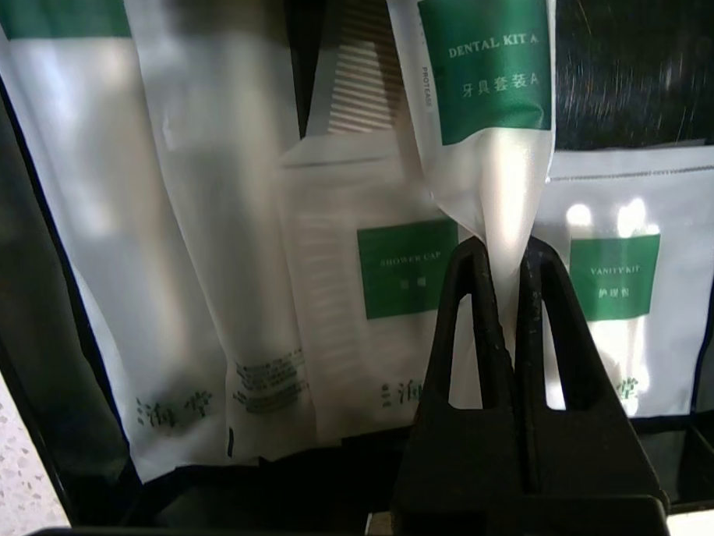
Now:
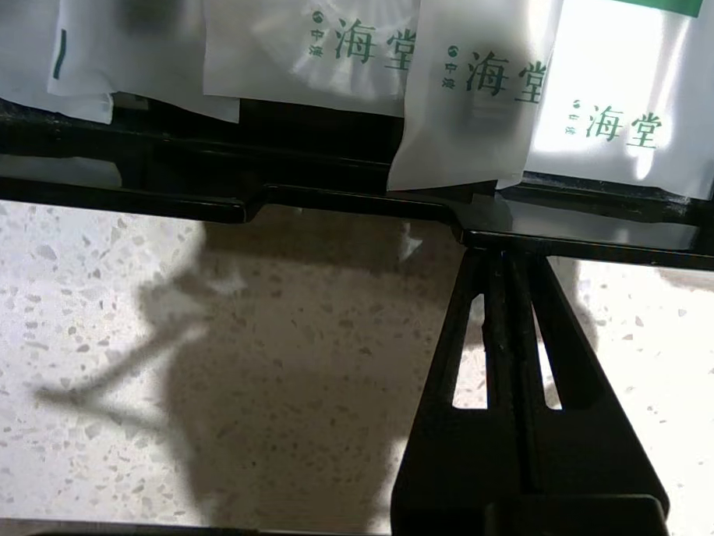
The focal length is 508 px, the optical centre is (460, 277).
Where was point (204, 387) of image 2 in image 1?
hidden
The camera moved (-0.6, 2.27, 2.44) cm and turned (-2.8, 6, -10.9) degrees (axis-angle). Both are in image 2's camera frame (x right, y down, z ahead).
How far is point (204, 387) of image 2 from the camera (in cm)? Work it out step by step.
Same point in image 1: hidden, so can't triangulate
Depth ~ 16.8 cm
